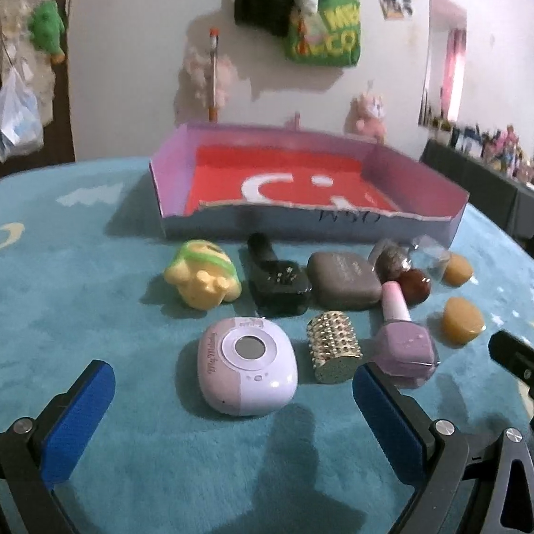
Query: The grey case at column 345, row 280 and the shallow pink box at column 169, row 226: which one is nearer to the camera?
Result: grey case
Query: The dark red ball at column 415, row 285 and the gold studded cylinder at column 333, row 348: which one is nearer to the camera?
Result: gold studded cylinder
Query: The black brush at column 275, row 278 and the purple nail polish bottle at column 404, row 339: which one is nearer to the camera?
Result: purple nail polish bottle
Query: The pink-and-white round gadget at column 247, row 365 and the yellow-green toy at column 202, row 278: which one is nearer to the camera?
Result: pink-and-white round gadget
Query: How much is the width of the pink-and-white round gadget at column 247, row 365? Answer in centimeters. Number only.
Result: 4.5
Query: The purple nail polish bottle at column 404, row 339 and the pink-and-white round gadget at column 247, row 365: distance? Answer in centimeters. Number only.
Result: 9.0
